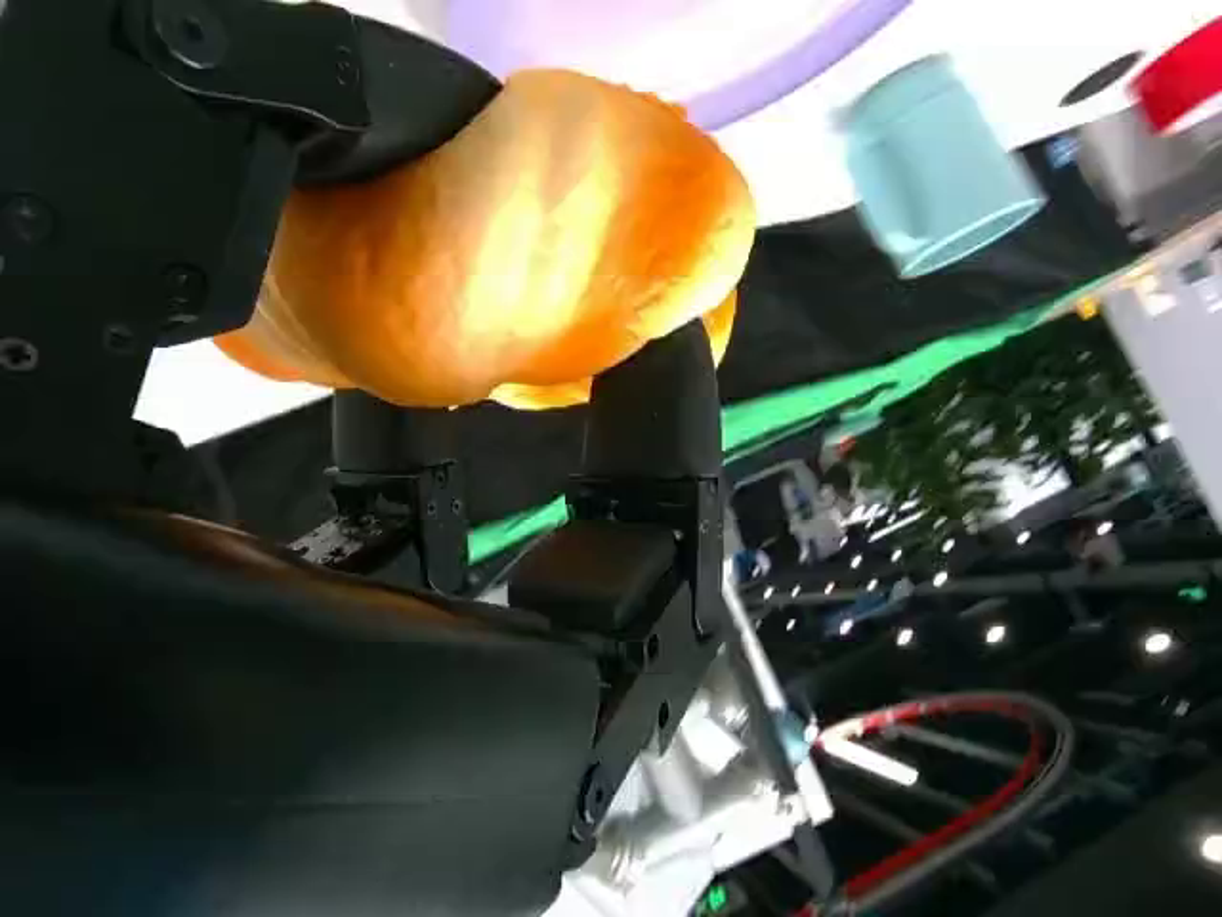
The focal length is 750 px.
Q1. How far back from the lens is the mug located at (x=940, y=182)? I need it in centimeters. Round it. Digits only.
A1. 39

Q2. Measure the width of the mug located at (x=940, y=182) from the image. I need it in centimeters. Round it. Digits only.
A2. 8

